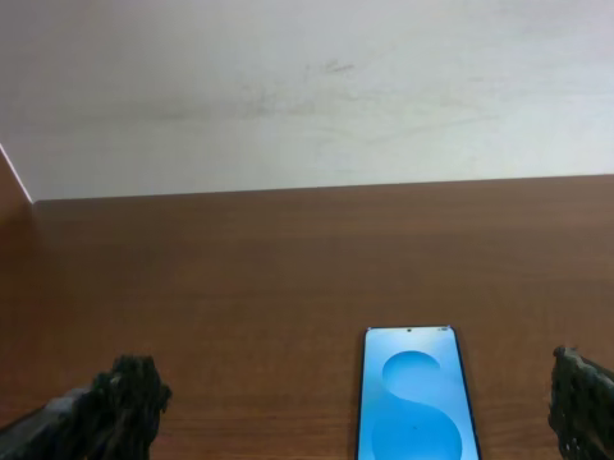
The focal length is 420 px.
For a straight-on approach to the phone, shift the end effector 3.8 centimetres right and 15.9 centimetres down.
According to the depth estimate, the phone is 27.0 centimetres from the camera.
